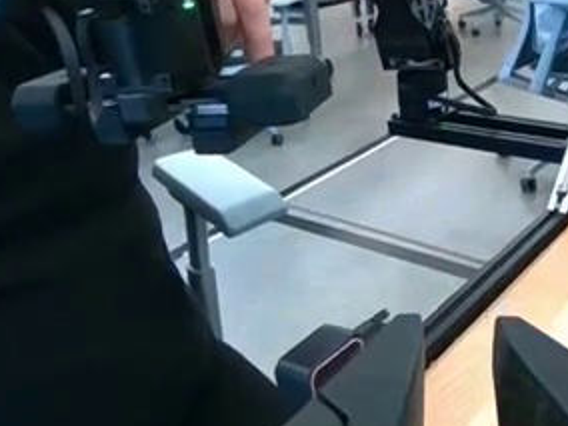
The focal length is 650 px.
How far into the scene is point (527, 401), counting from the camera?
a: 0.15 meters
b: 0.08 meters
Answer:
b
How far into the scene is point (277, 153), counting from the camera?
a: 5.64 meters
b: 3.26 meters
Answer:
b
How far into the scene is point (417, 159), counting from the camera?
a: 10.38 meters
b: 19.59 meters
c: 2.92 meters
d: 5.50 meters
Answer:
c
How far into the scene is point (453, 229), counting from the camera?
a: 2.27 meters
b: 4.89 meters
Answer:
a
How far into the scene is point (401, 255), counting from the camera?
a: 2.16 meters
b: 1.11 meters
c: 0.30 meters
d: 0.57 meters
Answer:
a
How far into the scene is point (261, 231), counting from the camera?
a: 0.86 meters
b: 1.75 meters
c: 2.50 meters
d: 1.23 meters
Answer:
c
Find the distance between point (375, 239) and the camera.
a: 2.29 meters
b: 1.31 meters
c: 7.00 meters
d: 4.01 meters
Answer:
a
